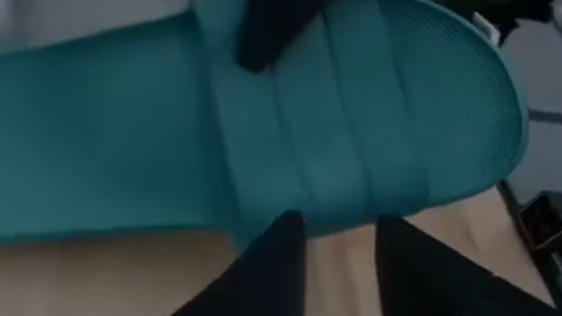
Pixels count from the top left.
The lateral offset of the held slide from the gripper fingertips is 4.3 centimetres to the left.
Counting only the direction the gripper points, the held slide is ahead of the jaw tips by 9.8 centimetres.
